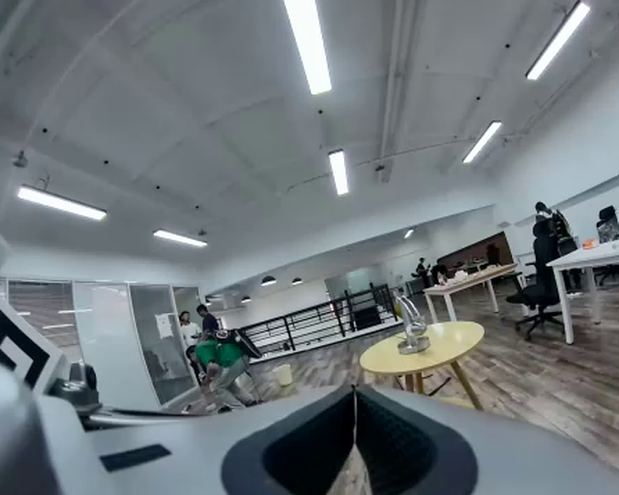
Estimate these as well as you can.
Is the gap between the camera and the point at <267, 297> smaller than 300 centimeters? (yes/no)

No.

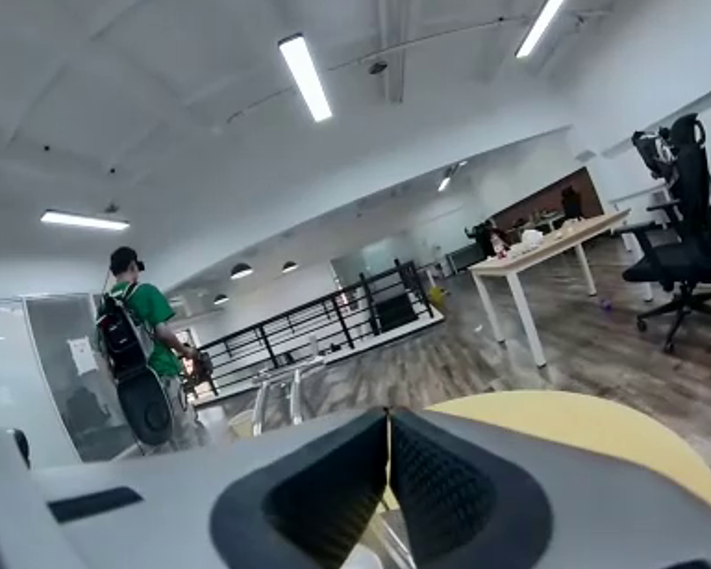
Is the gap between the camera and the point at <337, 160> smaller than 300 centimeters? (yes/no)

No.

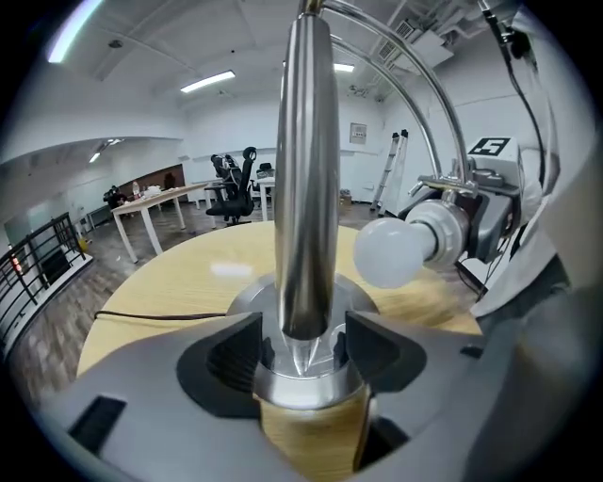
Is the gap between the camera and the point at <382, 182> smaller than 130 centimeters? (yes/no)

No.

